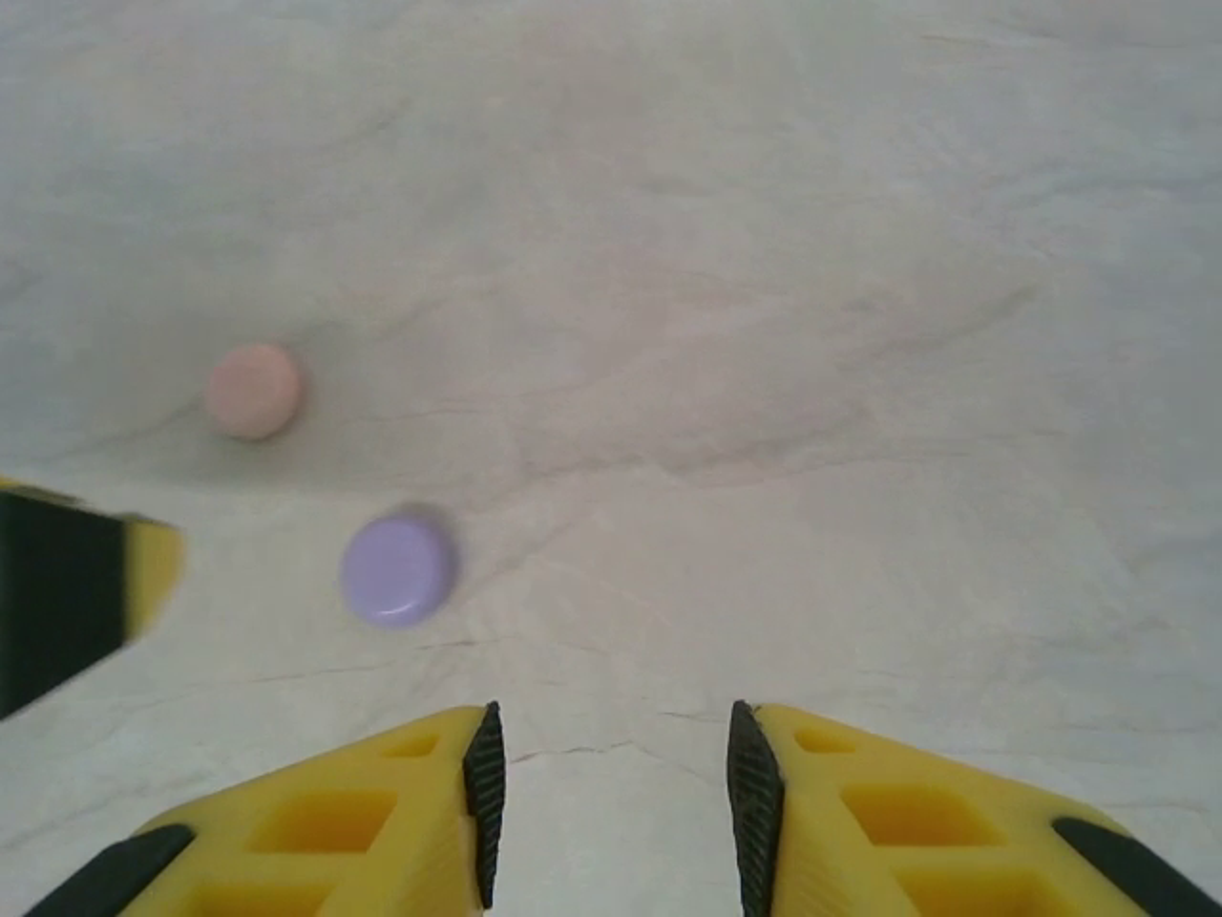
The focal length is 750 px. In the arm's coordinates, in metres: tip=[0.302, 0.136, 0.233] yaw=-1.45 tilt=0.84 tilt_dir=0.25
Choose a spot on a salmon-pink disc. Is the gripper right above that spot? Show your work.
Salmon-pink disc: at (252, 400)
Spot straight below the gripper: (690, 749)
Gap right in the image ≈ -0.208 m
Gap up in the image ≈ 0.162 m
Image right, in the arm's axes = (cos(yaw), sin(yaw)) = (cos(-1.45), sin(-1.45)) = (0.121, -0.993)
Image up, in the arm's axes = (-sin(yaw), cos(yaw)) = (0.993, 0.121)
Move = gap right * image right + gap up * image up = -0.208 * (0.121, -0.993) + 0.162 * (0.993, 0.121) = (0.136, 0.226) m
New position = tip + move = (0.302, 0.136) + (0.136, 0.226) = (0.438, 0.362) m
Length of the move = sqrt(0.136^2 + 0.226^2) = 0.264 m
Lined up (within 0.02 m)? 0.264 >= 0.02, so no
